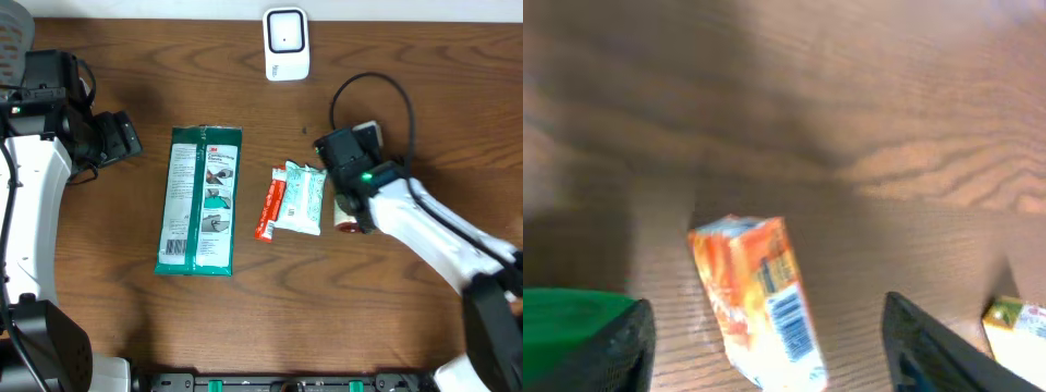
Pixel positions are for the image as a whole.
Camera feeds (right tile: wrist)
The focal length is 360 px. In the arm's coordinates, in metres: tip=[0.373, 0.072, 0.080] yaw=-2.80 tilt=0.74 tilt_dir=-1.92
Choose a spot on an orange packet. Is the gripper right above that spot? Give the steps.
Orange packet: at (760, 303)
Where the gripper would land: (670, 288)
Error right in the image ≈ 0.020 m
Error up in the image ≈ -0.001 m
Image right, in the arm's axes = (cos(yaw), sin(yaw)) = (cos(-2.80), sin(-2.80)) = (-0.942, -0.335)
Image up, in the arm's axes = (-sin(yaw), cos(yaw)) = (0.335, -0.942)
Move = error right × image right + error up × image up = 0.020 × (-0.942, -0.335) + (-0.001) × (0.335, -0.942) = (-0.019, -0.006) m
New position = tip + move = (0.373, 0.072) + (-0.019, -0.006) = (0.354, 0.066) m
Length of the move = √((-0.019)² + (-0.006)²) = 0.01992 m
Lined up (within 0.02 m)? 0.01992 < 0.02, so yes
